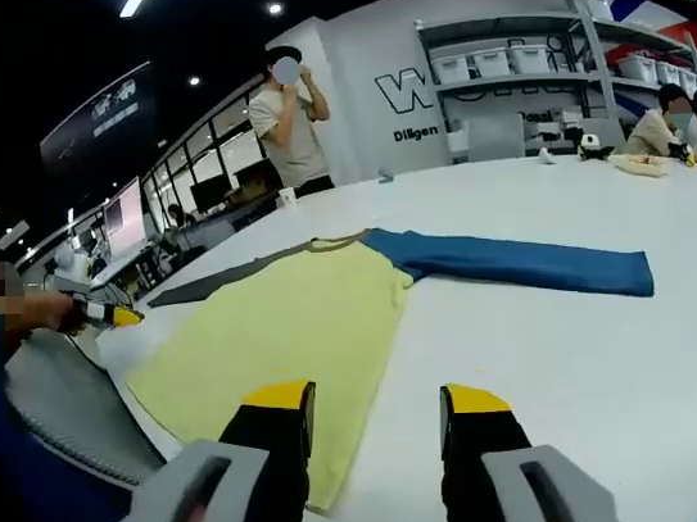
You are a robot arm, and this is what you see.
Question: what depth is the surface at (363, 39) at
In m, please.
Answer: It's 2.195 metres away.

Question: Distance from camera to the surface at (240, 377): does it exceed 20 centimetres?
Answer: Yep

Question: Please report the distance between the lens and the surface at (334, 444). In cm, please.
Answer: That's 15.2 centimetres.

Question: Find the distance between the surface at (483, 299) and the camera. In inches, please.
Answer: 9.5 inches, roughly.

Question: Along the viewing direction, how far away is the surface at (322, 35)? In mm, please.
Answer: Approximately 2167 millimetres.

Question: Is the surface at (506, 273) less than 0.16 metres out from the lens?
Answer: Nope

